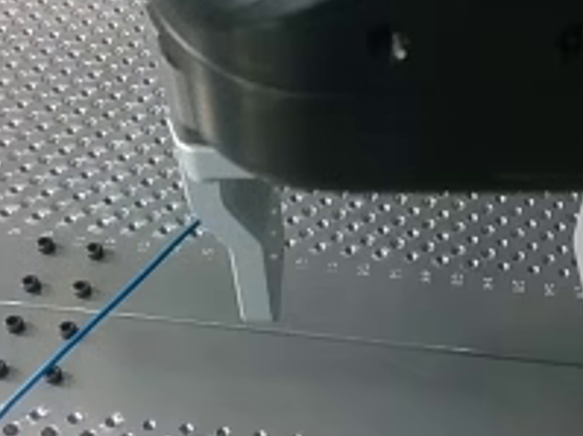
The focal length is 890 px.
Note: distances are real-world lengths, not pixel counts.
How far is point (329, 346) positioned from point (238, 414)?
0.068 m

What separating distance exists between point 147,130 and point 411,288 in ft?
0.729

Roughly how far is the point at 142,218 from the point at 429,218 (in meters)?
0.188

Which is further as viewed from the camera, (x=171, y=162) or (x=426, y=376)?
(x=171, y=162)

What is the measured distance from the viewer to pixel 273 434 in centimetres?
48.1

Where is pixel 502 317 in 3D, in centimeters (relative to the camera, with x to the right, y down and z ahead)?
(13.0, 6.1, 53.9)

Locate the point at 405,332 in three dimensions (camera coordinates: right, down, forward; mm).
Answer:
(69, 69, 529)

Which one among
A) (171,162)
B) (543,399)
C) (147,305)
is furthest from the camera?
(171,162)

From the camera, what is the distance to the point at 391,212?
0.595 meters

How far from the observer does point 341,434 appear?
48.2 cm

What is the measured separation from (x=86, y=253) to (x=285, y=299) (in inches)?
4.99

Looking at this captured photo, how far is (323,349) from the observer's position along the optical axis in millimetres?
519

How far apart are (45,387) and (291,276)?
6.18 inches

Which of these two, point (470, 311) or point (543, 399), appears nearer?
point (543, 399)

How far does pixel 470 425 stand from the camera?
48.7 cm

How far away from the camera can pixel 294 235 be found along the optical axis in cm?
57.6

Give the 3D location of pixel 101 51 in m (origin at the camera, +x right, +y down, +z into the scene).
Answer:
(-0.142, -0.125, 0.695)

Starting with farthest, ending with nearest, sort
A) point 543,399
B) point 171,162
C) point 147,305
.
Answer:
point 171,162, point 147,305, point 543,399

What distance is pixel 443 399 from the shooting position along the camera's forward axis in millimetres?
499

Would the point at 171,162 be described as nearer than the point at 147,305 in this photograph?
No

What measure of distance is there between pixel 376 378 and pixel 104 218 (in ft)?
0.679

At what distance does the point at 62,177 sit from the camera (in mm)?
606

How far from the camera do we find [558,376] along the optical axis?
20.09 inches
